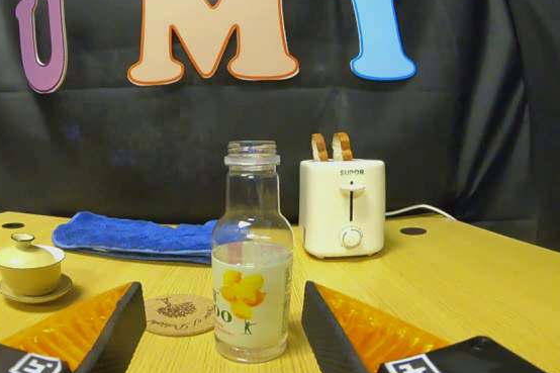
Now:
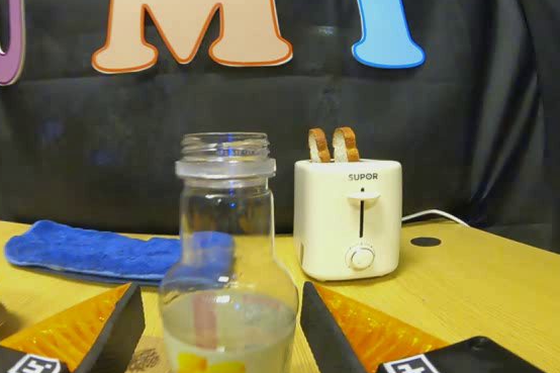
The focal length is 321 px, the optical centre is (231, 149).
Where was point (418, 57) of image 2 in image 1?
[410, 69]
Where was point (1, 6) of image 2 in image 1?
[40, 22]
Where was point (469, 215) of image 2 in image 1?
[457, 211]
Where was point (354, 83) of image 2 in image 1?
[352, 94]
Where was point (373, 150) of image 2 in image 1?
[366, 152]
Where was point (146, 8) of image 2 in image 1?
[173, 28]
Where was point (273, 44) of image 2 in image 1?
[282, 61]
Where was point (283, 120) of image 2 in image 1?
[291, 127]
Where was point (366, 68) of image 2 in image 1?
[363, 80]
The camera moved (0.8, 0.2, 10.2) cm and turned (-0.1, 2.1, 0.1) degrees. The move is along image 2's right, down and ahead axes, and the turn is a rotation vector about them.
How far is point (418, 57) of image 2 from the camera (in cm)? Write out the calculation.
Same point in image 1: (410, 69)
Lens distortion: too large to triangulate
Depth by eye ≈ 52.5 cm
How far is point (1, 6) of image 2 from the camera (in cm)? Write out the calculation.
Same point in image 1: (40, 22)
Lens distortion: too large to triangulate
Depth by eye ≈ 53.6 cm
